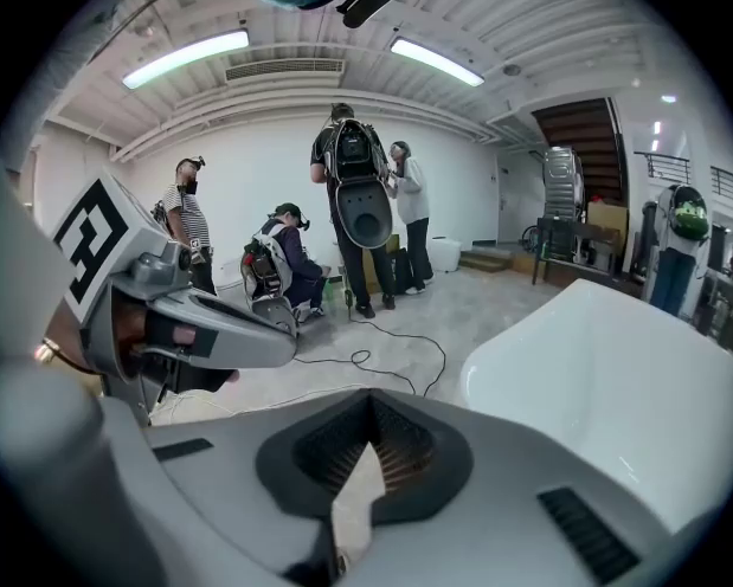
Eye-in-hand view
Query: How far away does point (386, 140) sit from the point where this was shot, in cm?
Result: Somewhere near 226.1 centimeters.
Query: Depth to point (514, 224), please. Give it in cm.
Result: Somewhere near 369.1 centimeters.
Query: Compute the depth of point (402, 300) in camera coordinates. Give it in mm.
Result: About 1820 millimeters.
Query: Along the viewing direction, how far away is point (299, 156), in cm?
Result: Estimated at 201.1 centimeters.
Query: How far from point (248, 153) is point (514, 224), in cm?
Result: The distance is about 572.3 centimeters.
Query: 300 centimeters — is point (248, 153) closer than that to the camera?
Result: Yep
